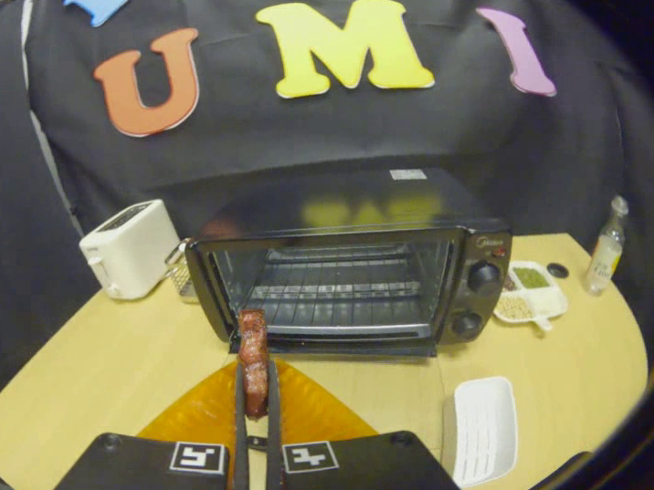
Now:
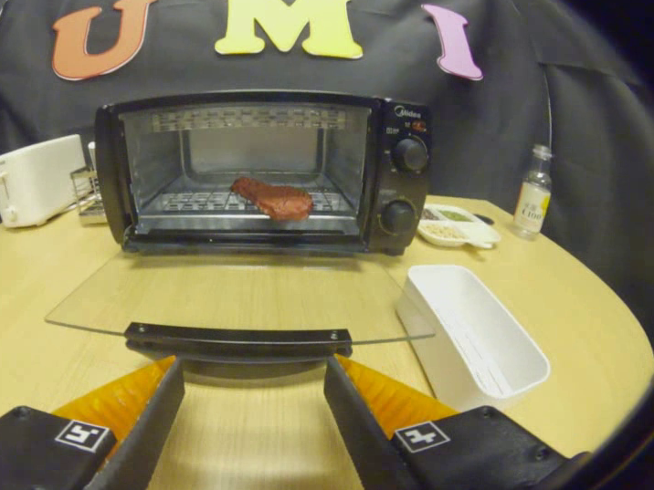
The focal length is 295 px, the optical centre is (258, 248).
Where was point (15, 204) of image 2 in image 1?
[117, 282]
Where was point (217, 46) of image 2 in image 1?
[279, 90]
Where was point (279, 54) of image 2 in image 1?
[346, 91]
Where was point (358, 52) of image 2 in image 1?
[429, 79]
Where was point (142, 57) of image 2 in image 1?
[203, 107]
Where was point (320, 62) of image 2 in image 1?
[391, 96]
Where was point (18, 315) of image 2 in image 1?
[147, 403]
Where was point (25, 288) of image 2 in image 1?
[146, 376]
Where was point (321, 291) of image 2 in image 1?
[390, 391]
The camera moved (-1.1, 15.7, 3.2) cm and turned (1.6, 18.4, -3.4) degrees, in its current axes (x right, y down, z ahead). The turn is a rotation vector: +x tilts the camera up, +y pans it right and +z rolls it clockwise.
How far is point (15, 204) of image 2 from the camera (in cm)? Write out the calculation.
Same point in image 1: (117, 282)
Lens distortion: too large to triangulate
Depth ≈ 39.6 cm
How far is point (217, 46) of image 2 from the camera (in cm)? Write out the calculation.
Same point in image 1: (279, 90)
Lens distortion: too large to triangulate
Depth ≈ 52.3 cm
